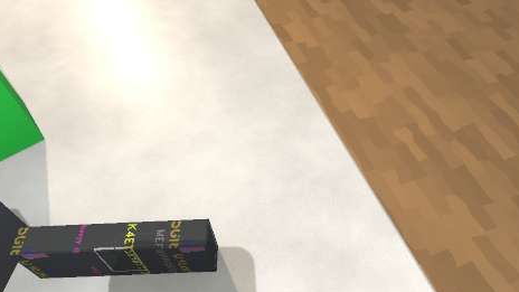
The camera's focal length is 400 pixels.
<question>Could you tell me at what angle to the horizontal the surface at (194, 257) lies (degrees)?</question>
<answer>90 deg.</answer>
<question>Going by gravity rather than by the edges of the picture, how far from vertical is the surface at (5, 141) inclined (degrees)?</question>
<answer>0 deg.</answer>
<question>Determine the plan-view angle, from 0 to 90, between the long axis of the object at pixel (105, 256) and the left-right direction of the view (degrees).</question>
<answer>1 deg.</answer>
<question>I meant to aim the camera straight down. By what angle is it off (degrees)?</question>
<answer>41 deg.</answer>
